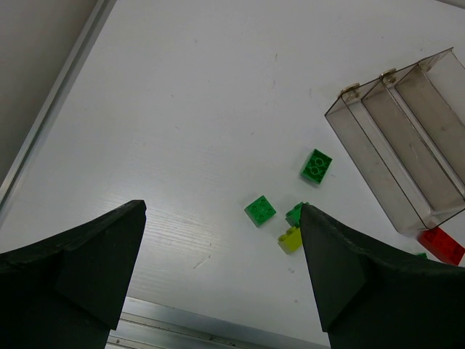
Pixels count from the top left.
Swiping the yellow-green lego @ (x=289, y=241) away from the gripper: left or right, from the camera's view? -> right
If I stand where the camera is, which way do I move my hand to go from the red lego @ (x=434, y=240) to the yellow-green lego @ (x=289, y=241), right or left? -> left
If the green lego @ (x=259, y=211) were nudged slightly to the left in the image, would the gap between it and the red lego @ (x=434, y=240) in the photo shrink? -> no
